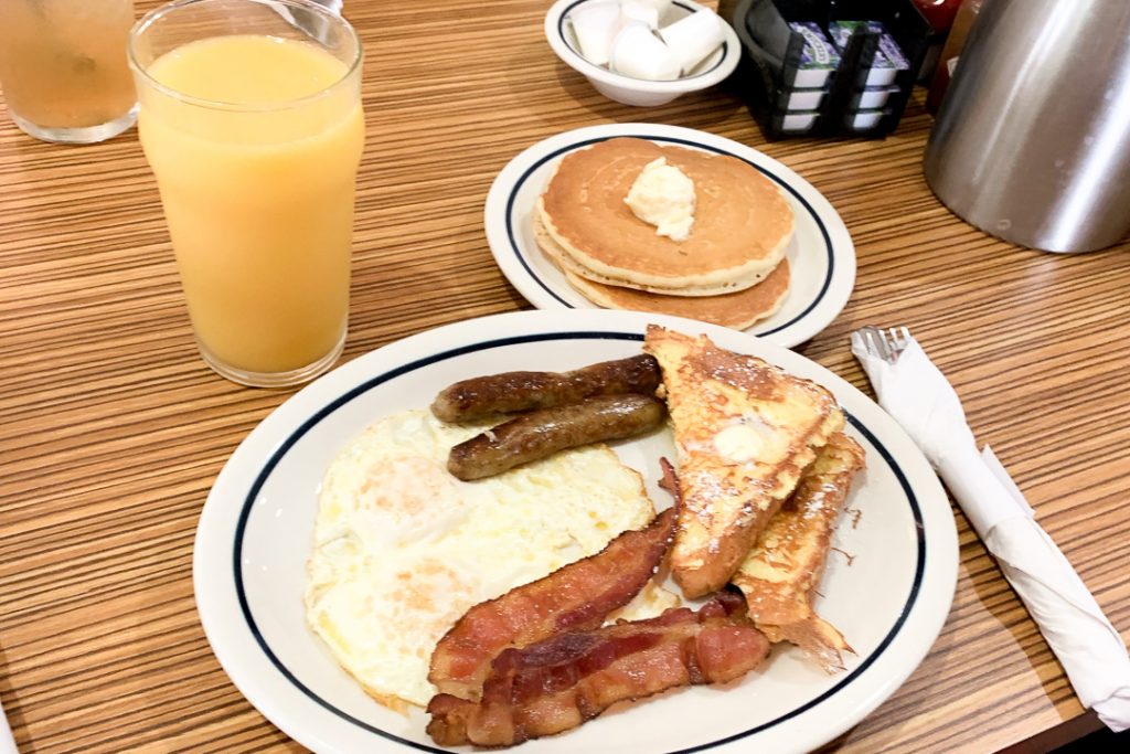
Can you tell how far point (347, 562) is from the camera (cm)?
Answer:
55.8 cm
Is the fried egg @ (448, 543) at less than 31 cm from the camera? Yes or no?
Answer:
no
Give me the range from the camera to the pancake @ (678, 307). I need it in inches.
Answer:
27.1 in
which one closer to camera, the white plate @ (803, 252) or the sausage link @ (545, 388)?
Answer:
the sausage link
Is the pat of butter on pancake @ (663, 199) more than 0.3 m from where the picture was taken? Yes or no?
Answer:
yes
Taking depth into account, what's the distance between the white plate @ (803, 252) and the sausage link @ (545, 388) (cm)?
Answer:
18.9 cm
